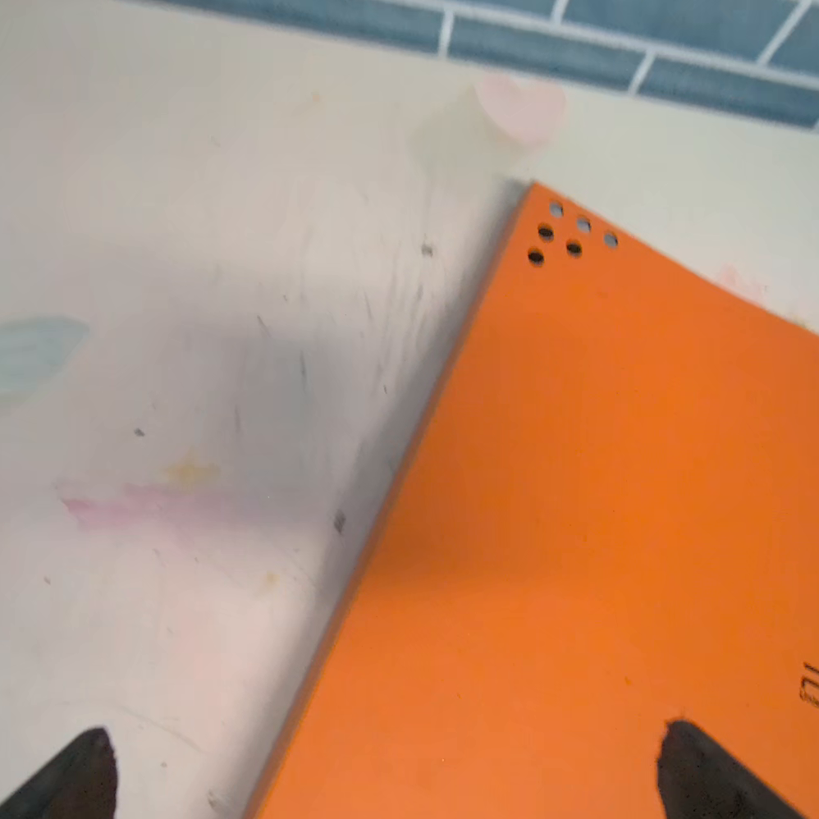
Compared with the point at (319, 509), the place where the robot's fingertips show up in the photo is lower.
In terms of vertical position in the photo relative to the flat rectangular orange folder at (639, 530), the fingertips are further down.
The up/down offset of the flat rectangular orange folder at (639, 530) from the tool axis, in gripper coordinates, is 48 mm down.
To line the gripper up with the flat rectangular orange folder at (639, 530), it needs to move 107 mm right.
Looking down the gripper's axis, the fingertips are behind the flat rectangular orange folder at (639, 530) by 120 mm.
